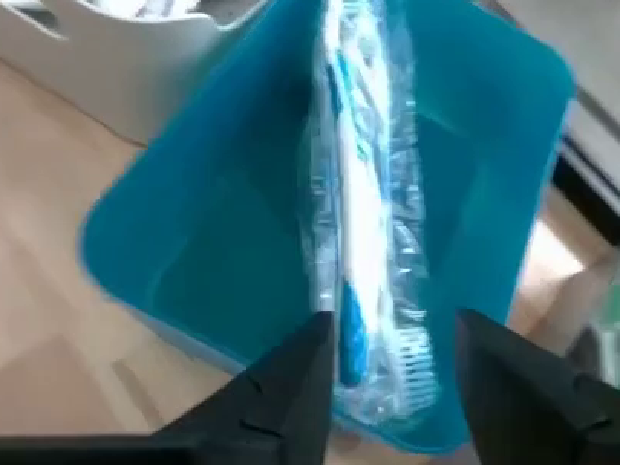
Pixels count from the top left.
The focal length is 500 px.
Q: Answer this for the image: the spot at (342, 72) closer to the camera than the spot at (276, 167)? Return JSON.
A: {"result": true}
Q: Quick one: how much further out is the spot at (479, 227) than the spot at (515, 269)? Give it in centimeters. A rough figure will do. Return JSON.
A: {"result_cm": 8}
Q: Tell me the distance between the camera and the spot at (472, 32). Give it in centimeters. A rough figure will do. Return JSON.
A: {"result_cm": 23}
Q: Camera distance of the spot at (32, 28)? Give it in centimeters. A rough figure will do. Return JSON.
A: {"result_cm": 18}
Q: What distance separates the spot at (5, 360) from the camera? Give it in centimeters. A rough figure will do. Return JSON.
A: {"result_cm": 18}
